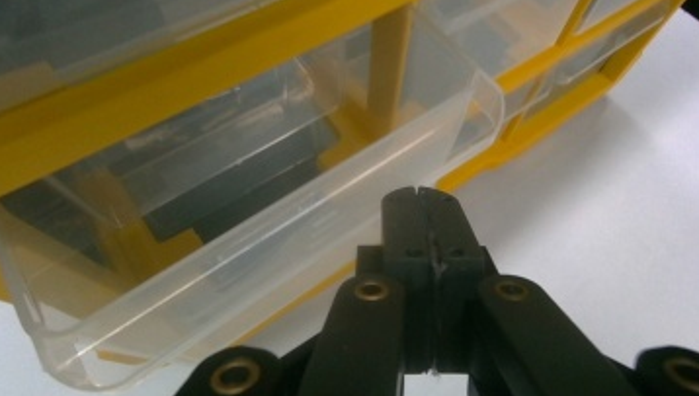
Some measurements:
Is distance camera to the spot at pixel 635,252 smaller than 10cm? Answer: no
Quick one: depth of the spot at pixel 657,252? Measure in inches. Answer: 11.9in from the camera.
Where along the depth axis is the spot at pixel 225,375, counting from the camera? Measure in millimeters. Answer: I'd say 60mm.
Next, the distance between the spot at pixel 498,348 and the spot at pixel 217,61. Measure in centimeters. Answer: Approximately 8.2cm.
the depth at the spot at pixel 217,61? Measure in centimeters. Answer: That's 9.7cm.
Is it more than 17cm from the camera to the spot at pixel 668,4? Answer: yes
